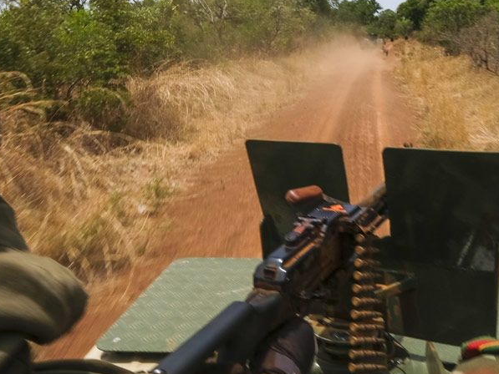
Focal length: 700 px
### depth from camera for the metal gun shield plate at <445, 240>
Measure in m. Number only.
1.55

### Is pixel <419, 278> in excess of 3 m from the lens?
no

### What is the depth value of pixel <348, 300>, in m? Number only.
1.47

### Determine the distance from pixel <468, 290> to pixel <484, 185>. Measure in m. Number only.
0.25

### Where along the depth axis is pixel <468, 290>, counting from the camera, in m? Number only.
1.56

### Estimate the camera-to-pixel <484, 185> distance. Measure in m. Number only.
1.46

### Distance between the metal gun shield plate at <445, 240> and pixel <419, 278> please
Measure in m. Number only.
0.11

